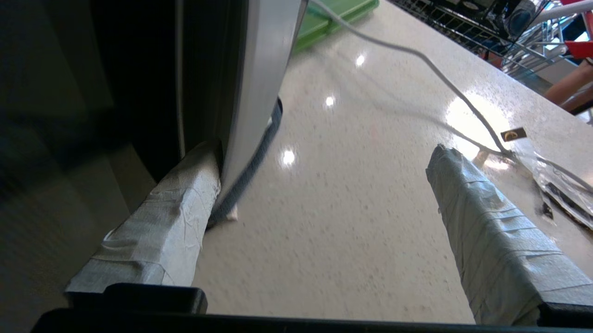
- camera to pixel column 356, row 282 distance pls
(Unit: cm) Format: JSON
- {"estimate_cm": 26.0}
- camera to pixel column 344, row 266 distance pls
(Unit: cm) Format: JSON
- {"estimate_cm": 26.5}
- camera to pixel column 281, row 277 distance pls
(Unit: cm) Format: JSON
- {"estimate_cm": 24.4}
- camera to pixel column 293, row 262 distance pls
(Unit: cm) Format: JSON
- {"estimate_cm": 25.4}
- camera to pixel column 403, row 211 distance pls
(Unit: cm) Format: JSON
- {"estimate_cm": 32.0}
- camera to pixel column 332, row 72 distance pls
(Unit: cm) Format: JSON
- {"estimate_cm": 42.1}
